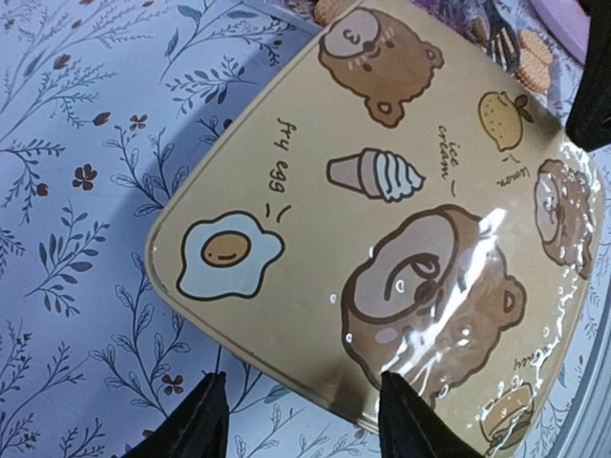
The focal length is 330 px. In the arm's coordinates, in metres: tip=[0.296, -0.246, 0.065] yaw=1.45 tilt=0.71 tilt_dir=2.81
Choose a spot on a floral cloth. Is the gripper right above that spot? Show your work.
Floral cloth: at (121, 90)
Spot straight below the gripper: (303, 388)
Error right in the picture ≈ -0.105 m
Error up in the picture ≈ 0.153 m
Picture right, in the arm's axes = (cos(yaw), sin(yaw)) = (cos(1.45), sin(1.45)) = (0.121, 0.993)
Picture up, in the arm's axes = (-sin(yaw), cos(yaw)) = (-0.993, 0.121)
Move = error right × picture right + error up × picture up = -0.105 × (0.121, 0.993) + 0.153 × (-0.993, 0.121) = (-0.165, -0.086) m
Goal = tip + move = (0.296, -0.246) + (-0.165, -0.086) = (0.131, -0.332) m
Length of the move = √((-0.165)² + (-0.086)²) = 0.186 m
Lined up (within 0.02 m)? 0.186 ≥ 0.02, so no
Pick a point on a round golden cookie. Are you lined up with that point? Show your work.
Round golden cookie: at (531, 42)
Spot straight below the gripper: (303, 388)
Error right in the picture ≈ 0.252 m
Error up in the picture ≈ 0.272 m
Picture right, in the arm's axes = (cos(yaw), sin(yaw)) = (cos(1.45), sin(1.45)) = (0.121, 0.993)
Picture up, in the arm's axes = (-sin(yaw), cos(yaw)) = (-0.993, 0.121)
Move = error right × picture right + error up × picture up = 0.252 × (0.121, 0.993) + 0.272 × (-0.993, 0.121) = (-0.240, 0.283) m
Goal = tip + move = (0.296, -0.246) + (-0.240, 0.283) = (0.056, 0.037) m
Length of the move = √((-0.240)² + 0.283²) = 0.371 m
Lined up (within 0.02 m)? 0.371 ≥ 0.02, so no
